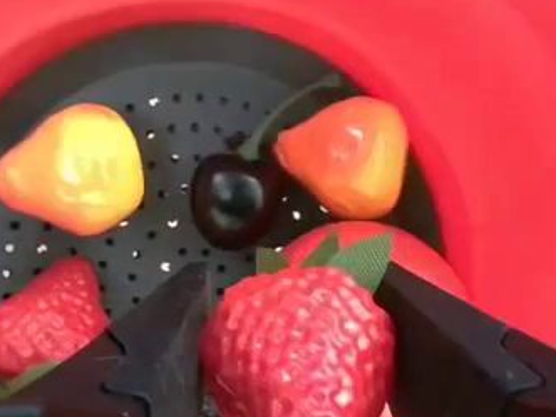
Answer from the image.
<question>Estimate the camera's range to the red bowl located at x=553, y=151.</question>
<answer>11.3 centimeters.</answer>
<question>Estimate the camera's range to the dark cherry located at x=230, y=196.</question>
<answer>13.5 centimeters.</answer>
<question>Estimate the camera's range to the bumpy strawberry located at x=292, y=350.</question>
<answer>8.0 centimeters.</answer>
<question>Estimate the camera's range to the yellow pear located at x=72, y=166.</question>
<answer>12.3 centimeters.</answer>
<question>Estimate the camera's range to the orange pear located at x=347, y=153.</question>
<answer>13.0 centimeters.</answer>
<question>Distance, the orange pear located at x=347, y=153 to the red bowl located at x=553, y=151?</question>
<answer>4.3 centimeters.</answer>
